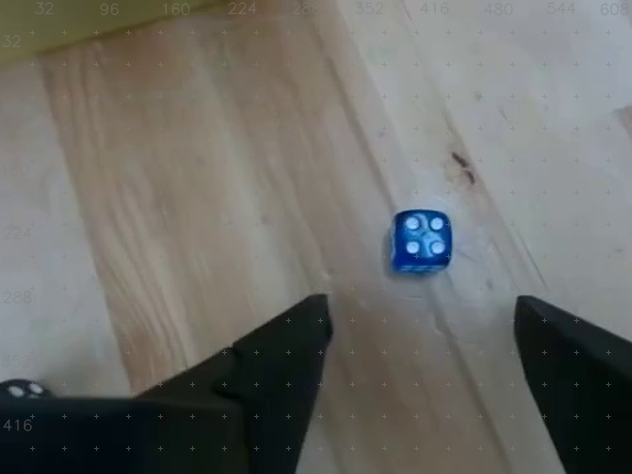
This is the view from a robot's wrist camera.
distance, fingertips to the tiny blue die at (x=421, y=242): 18 millimetres
